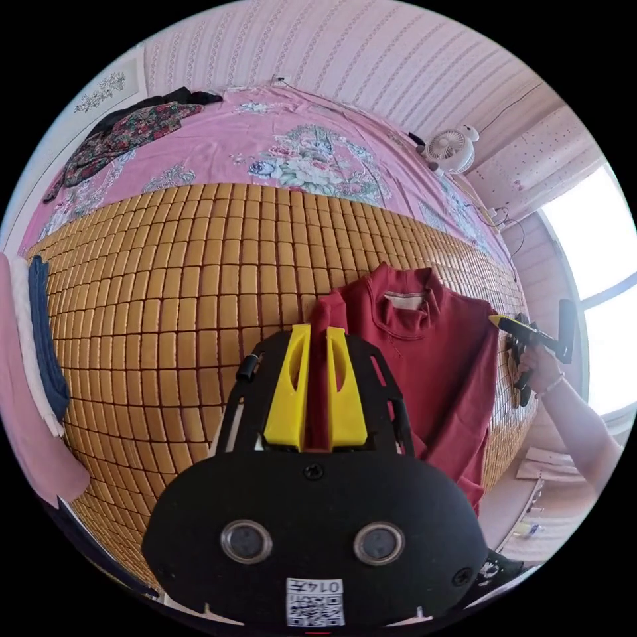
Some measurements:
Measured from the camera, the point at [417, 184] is 58.4cm away.
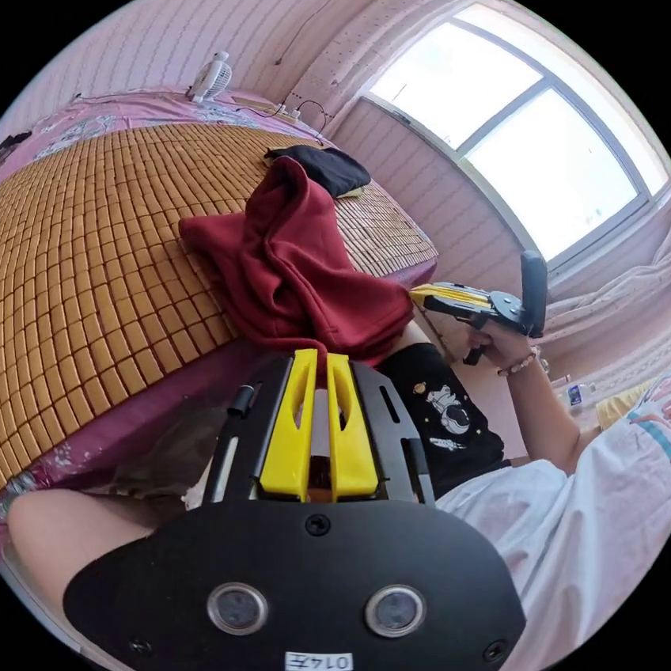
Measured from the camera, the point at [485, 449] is 29.0cm away.
